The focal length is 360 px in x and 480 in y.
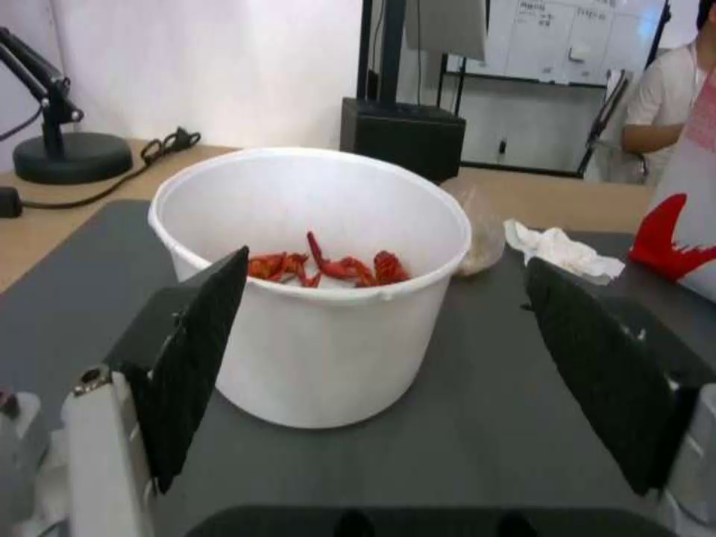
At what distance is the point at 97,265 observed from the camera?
0.351 metres

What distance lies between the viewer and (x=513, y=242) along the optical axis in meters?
0.482

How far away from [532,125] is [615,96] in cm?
108.7

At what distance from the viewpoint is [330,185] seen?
1.244 feet

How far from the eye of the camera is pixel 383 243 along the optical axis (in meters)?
0.366

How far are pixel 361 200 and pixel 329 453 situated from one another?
204mm

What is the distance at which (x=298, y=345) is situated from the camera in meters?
0.199

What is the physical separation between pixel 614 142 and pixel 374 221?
226.9 centimetres

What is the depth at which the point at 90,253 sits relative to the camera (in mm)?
366

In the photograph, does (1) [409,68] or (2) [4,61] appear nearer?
(2) [4,61]

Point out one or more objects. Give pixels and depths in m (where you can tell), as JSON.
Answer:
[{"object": "crumpled white tissue", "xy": [564, 250], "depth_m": 0.442}, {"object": "small clear bag", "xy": [477, 228]}]

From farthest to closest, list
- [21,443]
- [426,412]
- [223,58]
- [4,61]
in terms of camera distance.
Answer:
[223,58] > [4,61] > [426,412] > [21,443]

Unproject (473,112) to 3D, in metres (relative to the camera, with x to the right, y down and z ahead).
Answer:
(0.959, -0.988, 3.010)

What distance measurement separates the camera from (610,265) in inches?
16.23

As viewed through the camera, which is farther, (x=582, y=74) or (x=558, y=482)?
(x=582, y=74)

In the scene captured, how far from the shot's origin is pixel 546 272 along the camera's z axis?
11.3 cm

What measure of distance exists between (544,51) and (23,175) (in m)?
3.093

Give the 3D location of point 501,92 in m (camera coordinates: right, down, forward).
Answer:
(1.185, -1.099, 2.974)
